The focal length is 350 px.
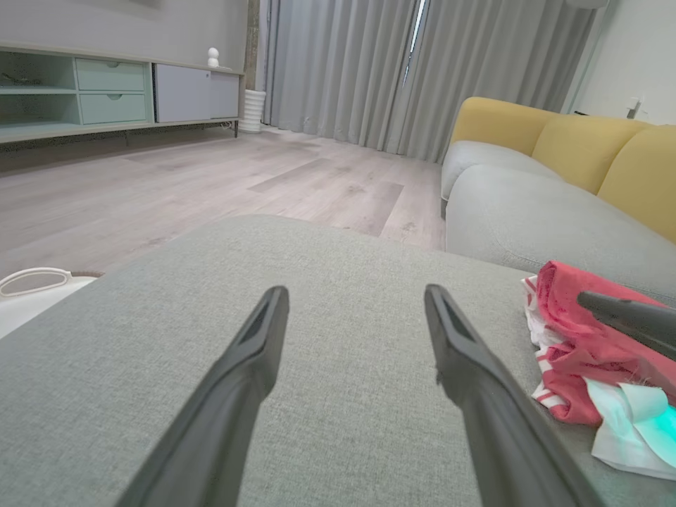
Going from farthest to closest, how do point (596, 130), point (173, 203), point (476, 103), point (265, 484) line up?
point (476, 103), point (596, 130), point (173, 203), point (265, 484)

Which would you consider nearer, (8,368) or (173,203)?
(8,368)

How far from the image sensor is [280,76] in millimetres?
3686

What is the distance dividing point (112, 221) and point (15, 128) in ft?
2.343

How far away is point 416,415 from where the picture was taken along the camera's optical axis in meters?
0.208

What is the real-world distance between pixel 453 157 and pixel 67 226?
6.204 feet

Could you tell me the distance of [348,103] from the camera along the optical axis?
362.3cm

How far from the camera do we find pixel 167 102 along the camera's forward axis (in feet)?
6.846

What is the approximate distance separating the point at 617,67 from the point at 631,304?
9.424 feet

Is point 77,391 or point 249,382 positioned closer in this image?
point 249,382

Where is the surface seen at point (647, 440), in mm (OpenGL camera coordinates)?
(191, -116, -191)

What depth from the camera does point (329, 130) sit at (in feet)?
12.355

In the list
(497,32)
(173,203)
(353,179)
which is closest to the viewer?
(173,203)

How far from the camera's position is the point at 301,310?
0.290 m

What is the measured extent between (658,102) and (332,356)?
2327 mm

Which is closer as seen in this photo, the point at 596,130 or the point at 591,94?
the point at 596,130

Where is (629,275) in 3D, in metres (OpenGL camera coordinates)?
(0.531, -0.040, -0.588)

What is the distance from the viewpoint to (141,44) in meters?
2.188

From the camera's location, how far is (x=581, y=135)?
5.720 feet

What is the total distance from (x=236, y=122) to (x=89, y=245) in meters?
2.129

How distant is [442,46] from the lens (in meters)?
3.222

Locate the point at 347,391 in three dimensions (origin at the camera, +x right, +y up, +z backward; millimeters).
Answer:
(6, -90, -219)

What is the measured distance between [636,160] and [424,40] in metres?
2.613
